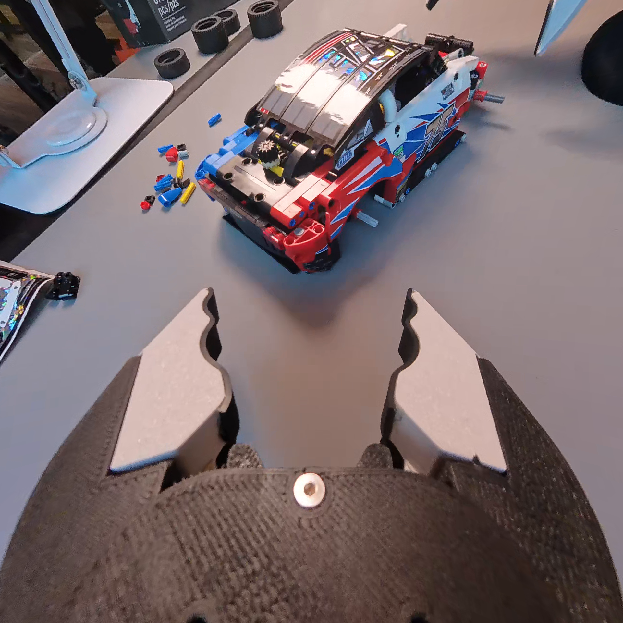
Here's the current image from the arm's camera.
Looking at this photo, what's the depth of the smooth matt grey table at 472,269? Reply in plain English.
From the lens, the smooth matt grey table at 472,269 is about 6.7 in away.
Is it pixel 220,350 or pixel 469,153 that's closer to the camera? Reply in plain English.
From the camera's viewpoint, the closer of pixel 220,350 and pixel 469,153 is pixel 220,350.
Distance, pixel 523,571 to the smooth matt grey table at 472,269? Reply in plain English.
The distance of pixel 523,571 from the smooth matt grey table at 472,269 is about 6.4 in.
Does pixel 460,340 lie farther from the camera than pixel 523,571?
yes
Pixel 46,342 — depth? Reply in plain English.
In camera coordinates, pixel 46,342 has a depth of 7.7 in.
